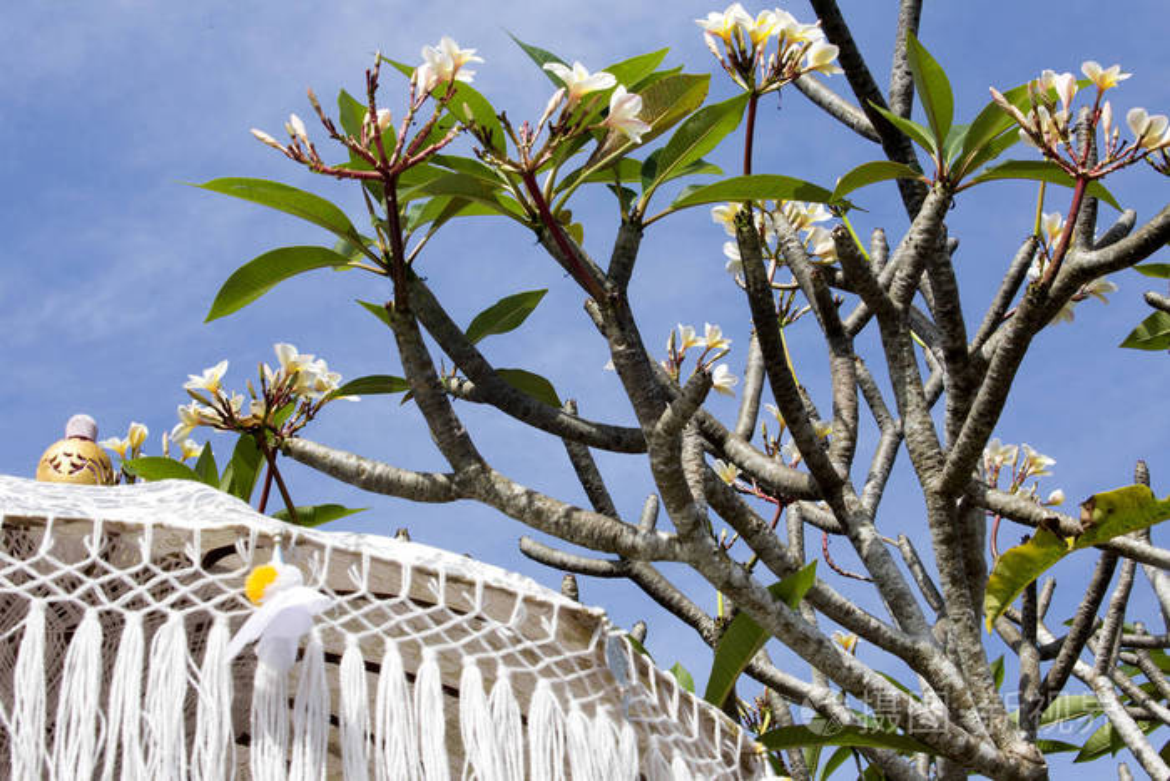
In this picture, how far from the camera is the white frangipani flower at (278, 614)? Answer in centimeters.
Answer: 129.2 centimeters
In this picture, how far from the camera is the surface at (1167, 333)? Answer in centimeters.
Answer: 220.1 centimeters
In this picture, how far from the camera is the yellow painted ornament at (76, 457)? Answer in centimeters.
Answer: 178.5 centimeters
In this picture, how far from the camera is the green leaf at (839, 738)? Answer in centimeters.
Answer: 170.2 centimeters
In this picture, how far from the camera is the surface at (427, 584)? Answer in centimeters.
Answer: 142.5 centimeters
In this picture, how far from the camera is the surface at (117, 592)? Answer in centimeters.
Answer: 133.6 centimeters
